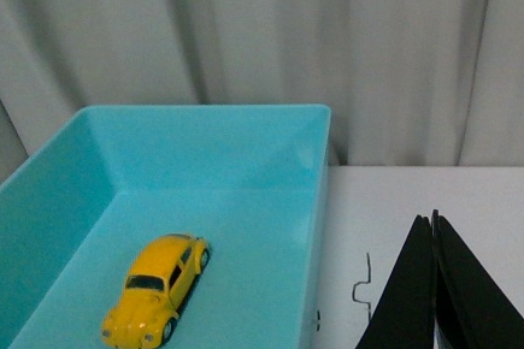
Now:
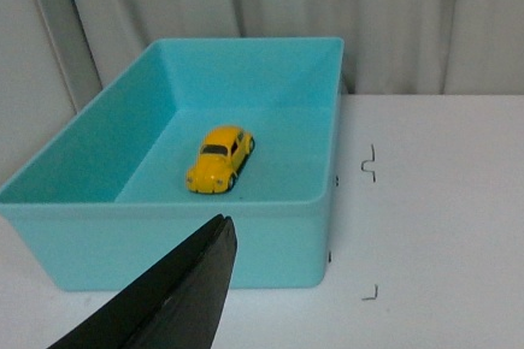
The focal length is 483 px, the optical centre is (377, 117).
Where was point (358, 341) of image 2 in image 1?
out of view
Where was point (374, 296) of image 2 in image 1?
hidden
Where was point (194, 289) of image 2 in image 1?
on the gripper
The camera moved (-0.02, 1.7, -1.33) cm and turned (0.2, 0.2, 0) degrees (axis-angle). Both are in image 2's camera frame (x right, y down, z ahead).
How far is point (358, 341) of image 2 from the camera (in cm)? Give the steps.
Match in image 1: out of view, so can't triangulate
Depth by eye: about 36.0 cm
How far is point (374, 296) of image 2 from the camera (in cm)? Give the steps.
Match in image 1: hidden, so can't triangulate
Depth by eye: about 39.3 cm
